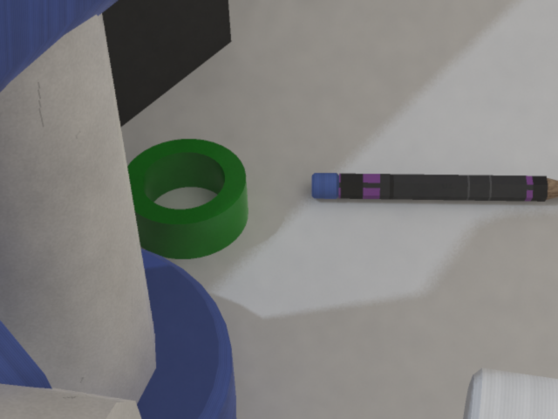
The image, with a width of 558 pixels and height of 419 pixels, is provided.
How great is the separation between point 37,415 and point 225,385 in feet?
0.507

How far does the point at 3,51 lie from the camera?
0.227m

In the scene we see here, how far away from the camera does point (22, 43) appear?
0.760 feet

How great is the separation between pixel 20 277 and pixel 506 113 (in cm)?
26.9

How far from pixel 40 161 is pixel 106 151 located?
25mm

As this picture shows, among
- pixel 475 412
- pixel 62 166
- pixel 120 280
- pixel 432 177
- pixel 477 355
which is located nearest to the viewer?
pixel 475 412

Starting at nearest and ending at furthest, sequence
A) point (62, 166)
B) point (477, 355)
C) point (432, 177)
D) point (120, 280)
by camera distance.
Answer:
point (62, 166), point (120, 280), point (477, 355), point (432, 177)

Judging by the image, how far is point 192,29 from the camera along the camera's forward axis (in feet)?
1.668

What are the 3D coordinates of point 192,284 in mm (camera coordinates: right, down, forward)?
(-29, 25, 384)

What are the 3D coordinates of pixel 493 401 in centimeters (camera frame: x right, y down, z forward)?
(3.8, 3.4, 20.5)

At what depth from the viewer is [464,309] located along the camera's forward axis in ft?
1.373

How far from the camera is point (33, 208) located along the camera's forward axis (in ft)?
0.902

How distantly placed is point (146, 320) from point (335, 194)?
0.439 feet

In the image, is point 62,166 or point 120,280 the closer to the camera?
point 62,166

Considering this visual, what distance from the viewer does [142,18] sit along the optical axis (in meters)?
0.477

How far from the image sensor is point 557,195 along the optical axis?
45.2 centimetres

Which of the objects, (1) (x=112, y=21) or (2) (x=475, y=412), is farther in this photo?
(1) (x=112, y=21)

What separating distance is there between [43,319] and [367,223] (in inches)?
7.05

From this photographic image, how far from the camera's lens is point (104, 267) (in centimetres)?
30.5

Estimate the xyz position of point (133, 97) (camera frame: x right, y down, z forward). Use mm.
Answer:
(-62, -48, 495)

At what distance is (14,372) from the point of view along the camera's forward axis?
220mm

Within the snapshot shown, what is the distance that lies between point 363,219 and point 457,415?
9.7cm

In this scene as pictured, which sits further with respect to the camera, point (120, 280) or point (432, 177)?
point (432, 177)
